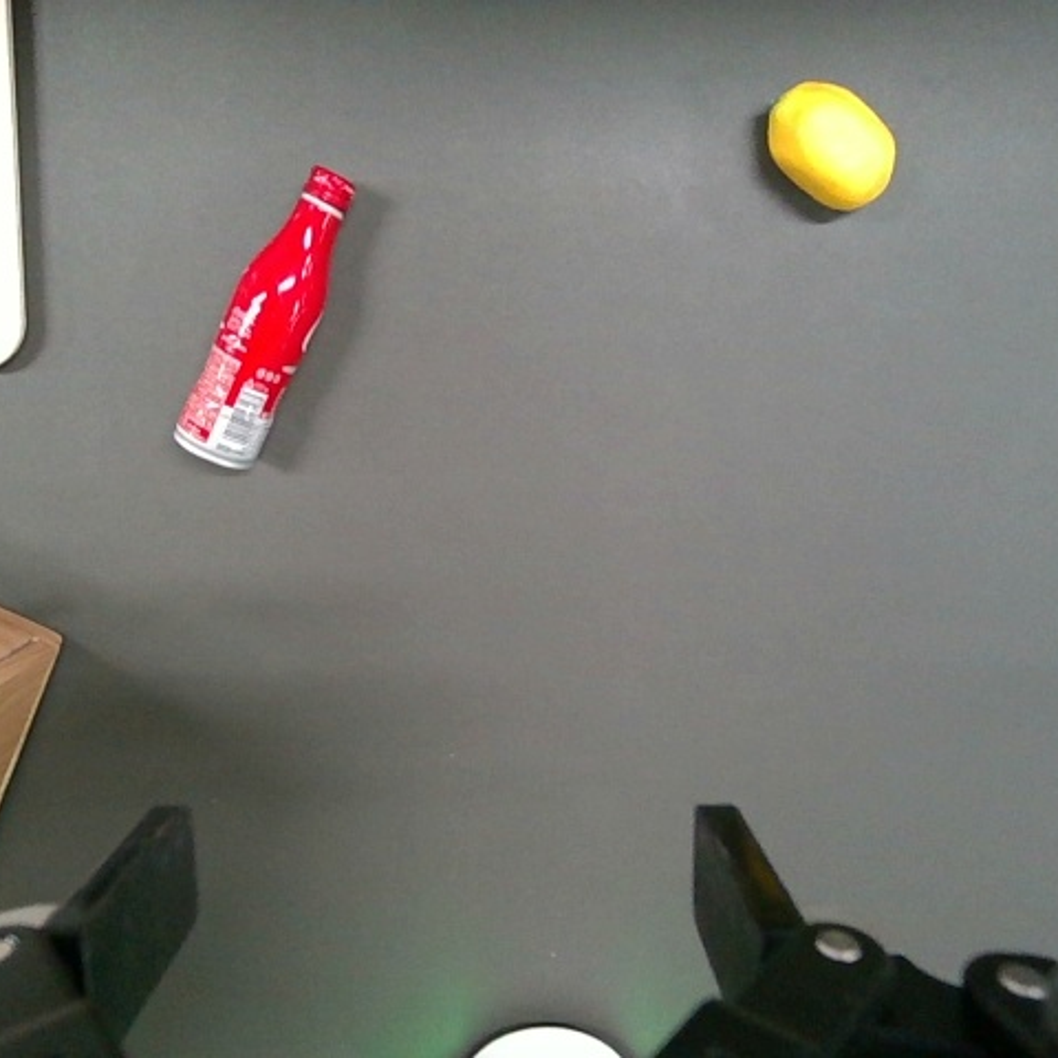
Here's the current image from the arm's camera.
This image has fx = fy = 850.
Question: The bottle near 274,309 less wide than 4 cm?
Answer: No

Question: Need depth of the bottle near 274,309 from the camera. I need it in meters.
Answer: About 0.504 m

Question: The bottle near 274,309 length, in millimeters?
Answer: About 190 mm

